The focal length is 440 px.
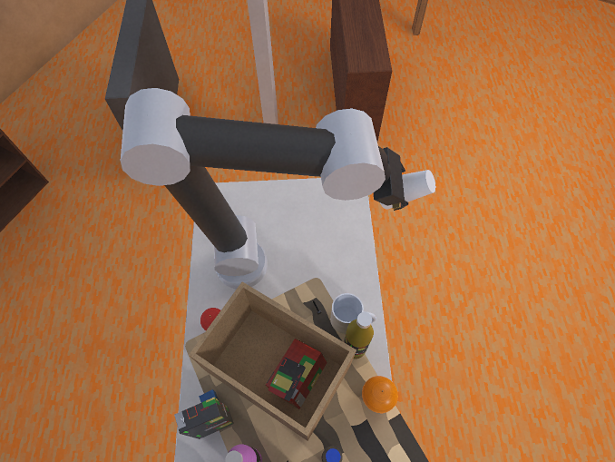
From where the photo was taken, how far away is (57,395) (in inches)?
70.42

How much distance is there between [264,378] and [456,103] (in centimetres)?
205.4

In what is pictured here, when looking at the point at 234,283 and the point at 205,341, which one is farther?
the point at 234,283

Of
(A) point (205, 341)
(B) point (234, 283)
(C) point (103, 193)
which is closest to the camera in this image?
(A) point (205, 341)

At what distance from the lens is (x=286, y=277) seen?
3.954 ft

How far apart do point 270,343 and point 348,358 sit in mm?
258

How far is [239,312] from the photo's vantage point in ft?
3.520

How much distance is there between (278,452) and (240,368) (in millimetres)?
213

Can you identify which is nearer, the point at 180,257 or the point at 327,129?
the point at 327,129

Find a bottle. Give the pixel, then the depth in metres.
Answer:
(359, 334), 0.950 metres

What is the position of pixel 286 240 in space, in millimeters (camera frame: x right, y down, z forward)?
(-61, 26, 1261)

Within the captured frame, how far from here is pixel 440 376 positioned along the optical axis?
5.990 feet

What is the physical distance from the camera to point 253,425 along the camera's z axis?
1021mm

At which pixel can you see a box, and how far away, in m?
(203,418), 0.865 m

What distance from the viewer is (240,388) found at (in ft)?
2.950

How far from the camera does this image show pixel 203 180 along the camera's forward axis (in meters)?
0.831

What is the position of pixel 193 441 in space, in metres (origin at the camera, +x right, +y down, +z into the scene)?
(-0.266, 0.491, 1.006)

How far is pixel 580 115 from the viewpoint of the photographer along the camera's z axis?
8.180ft

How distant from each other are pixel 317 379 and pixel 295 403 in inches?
3.46
